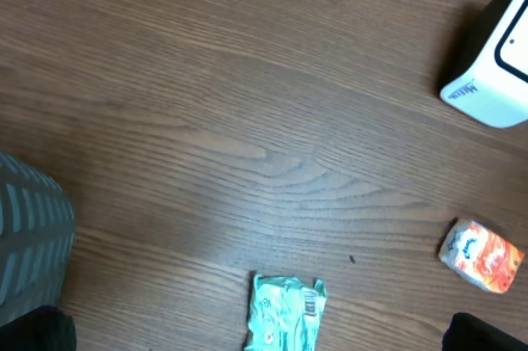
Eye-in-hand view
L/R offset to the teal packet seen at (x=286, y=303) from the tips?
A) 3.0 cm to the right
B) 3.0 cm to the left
A) 3.0 cm to the right
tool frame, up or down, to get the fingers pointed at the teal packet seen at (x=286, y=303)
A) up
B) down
B) down
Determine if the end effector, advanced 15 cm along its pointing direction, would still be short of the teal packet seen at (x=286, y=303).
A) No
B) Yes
B) Yes
